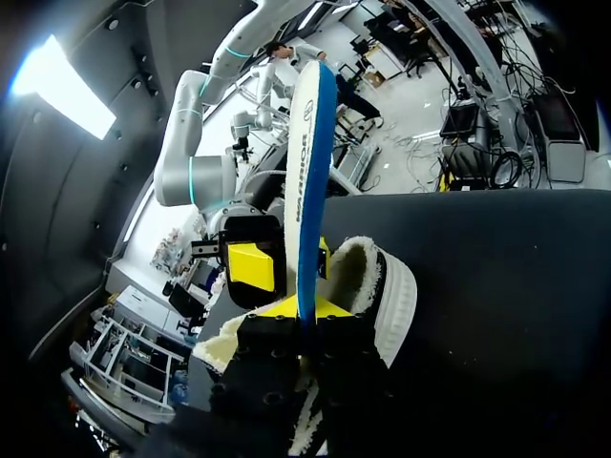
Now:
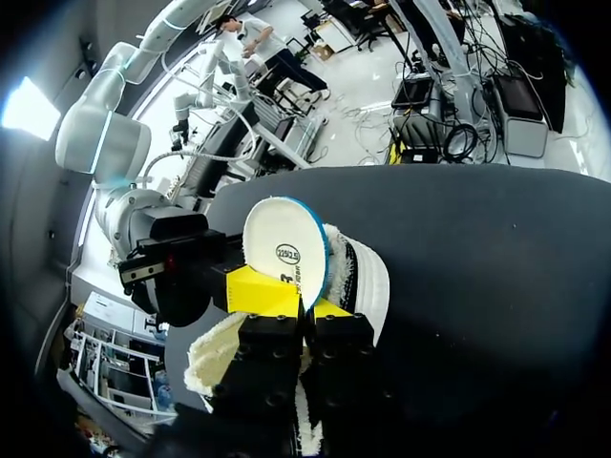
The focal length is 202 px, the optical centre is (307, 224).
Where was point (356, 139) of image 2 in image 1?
[408, 169]
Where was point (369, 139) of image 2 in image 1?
[420, 169]
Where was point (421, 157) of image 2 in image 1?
[468, 188]
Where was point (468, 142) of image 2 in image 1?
[513, 171]
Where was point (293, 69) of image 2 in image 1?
[347, 95]
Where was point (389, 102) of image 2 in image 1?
[438, 131]
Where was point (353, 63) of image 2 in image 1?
[404, 90]
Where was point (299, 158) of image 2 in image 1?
[352, 186]
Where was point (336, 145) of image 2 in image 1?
[388, 174]
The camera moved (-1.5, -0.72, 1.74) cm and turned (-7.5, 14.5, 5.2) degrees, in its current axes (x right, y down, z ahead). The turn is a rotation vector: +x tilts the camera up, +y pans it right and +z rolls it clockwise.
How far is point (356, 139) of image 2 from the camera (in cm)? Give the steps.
Match in image 1: (408, 169)
Lens distortion: too large to triangulate
Depth ≈ 143.7 cm
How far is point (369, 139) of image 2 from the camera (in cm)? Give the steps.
Match in image 1: (420, 169)
Lens distortion: too large to triangulate
Depth ≈ 134.1 cm
